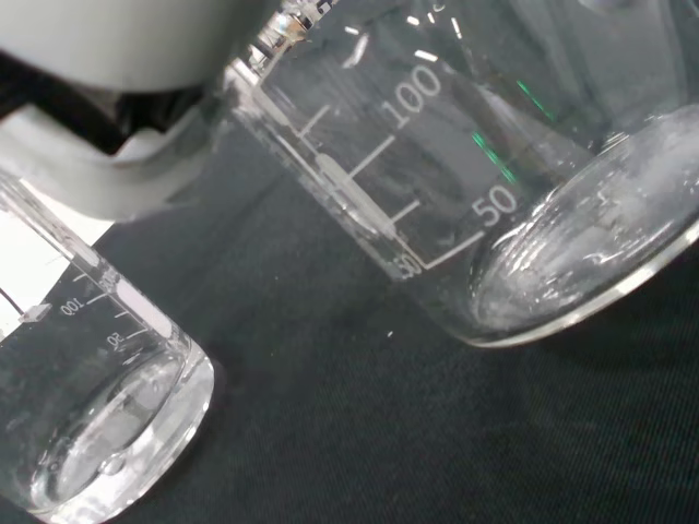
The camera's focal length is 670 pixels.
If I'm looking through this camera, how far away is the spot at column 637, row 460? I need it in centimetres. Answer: 9.9
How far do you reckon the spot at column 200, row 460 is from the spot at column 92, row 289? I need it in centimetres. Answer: 5.5
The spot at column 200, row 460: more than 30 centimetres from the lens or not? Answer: No.
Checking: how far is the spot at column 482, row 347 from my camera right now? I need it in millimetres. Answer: 140
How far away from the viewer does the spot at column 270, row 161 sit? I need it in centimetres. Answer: 38.1
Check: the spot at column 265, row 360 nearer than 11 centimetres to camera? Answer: No.
